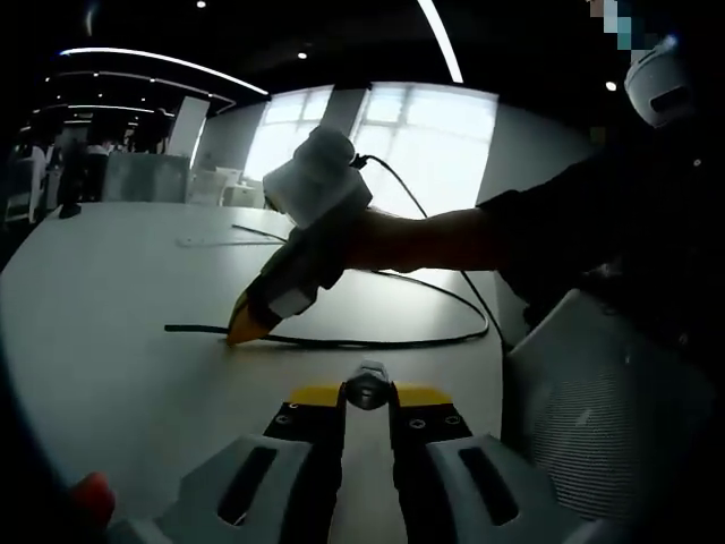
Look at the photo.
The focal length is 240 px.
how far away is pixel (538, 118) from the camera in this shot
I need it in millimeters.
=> 1655 millimeters
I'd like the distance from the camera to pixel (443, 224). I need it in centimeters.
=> 22.6 centimeters
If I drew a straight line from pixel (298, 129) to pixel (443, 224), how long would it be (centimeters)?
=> 416.7 centimeters
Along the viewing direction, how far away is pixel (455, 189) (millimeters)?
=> 2347 millimeters
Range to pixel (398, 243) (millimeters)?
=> 211 millimeters
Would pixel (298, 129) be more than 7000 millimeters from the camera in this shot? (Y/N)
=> N
